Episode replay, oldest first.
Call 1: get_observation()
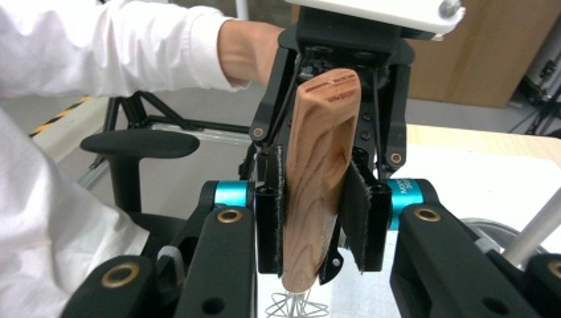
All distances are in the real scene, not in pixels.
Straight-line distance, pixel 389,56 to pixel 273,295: 0.287 m.
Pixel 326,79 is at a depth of 0.079 m.
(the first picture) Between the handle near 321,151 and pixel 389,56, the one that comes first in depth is the handle near 321,151.
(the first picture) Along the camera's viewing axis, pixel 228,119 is 1.731 m out.
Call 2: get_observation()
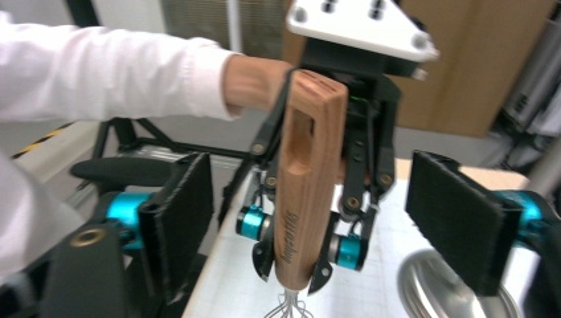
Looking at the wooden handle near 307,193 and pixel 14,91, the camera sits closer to the wooden handle near 307,193.
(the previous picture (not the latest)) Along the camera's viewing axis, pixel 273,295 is 0.327 m out.
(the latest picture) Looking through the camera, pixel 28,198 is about 0.404 m away.
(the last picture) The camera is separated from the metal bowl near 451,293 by 0.374 m.
